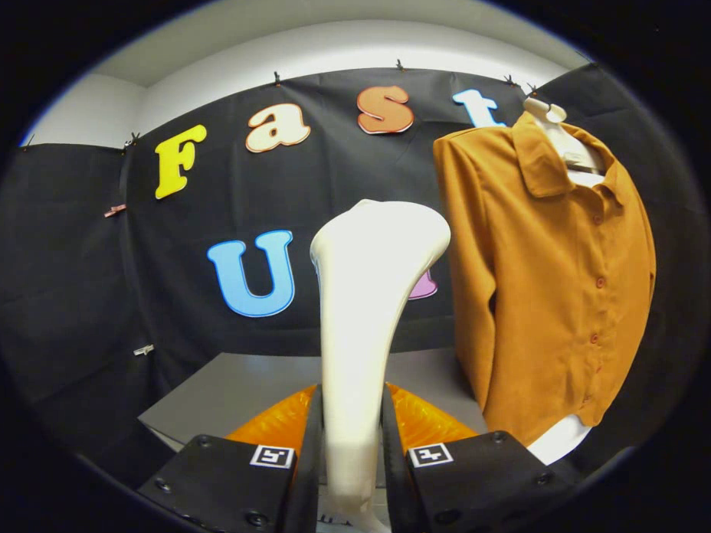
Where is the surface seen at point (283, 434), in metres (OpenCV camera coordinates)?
(-0.029, 0.078, 0.077)

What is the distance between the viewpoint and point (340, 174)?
0.77 m

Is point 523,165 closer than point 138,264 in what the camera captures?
Yes

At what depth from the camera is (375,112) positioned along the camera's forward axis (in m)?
0.74

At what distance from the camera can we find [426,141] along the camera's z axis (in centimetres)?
74.4

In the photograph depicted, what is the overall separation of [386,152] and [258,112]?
0.53 m

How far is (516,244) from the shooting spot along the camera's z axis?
0.25 meters

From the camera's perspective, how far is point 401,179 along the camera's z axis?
762 mm

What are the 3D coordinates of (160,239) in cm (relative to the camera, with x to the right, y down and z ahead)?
(-79.5, -14.1, 79.6)

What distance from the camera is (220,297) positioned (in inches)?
33.11

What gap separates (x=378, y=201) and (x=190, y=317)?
0.89 m

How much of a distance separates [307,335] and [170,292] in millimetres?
623

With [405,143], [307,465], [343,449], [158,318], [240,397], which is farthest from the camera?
[158,318]

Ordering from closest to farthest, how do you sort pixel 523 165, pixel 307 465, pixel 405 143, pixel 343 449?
1. pixel 307 465
2. pixel 343 449
3. pixel 523 165
4. pixel 405 143

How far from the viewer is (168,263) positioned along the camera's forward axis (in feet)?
2.67

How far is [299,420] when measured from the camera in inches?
3.55

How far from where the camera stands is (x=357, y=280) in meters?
0.13

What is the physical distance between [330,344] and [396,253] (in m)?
0.07

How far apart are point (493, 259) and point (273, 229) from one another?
0.71m

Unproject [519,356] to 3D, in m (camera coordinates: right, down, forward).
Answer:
(0.209, 0.127, 0.248)

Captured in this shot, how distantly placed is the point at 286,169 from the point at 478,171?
692 millimetres

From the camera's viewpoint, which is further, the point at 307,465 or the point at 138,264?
the point at 138,264

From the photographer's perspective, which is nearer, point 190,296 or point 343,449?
point 343,449
